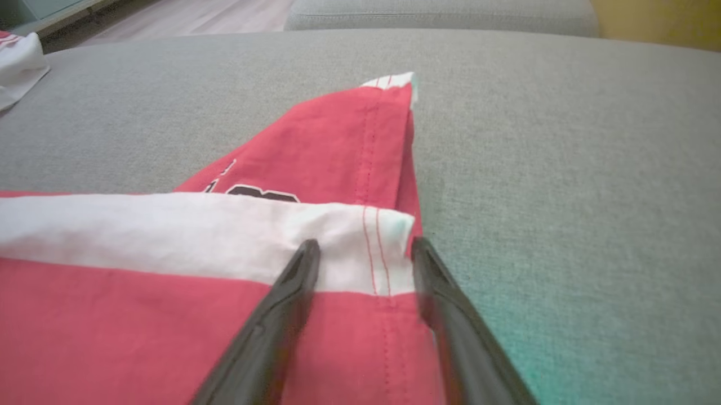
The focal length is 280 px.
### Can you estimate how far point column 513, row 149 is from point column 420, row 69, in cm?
10.5 centimeters

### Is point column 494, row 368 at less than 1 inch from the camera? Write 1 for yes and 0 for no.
0

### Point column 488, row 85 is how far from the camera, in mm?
193 millimeters

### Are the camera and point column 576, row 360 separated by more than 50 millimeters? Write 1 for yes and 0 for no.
1

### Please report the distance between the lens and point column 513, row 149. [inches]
6.0 inches

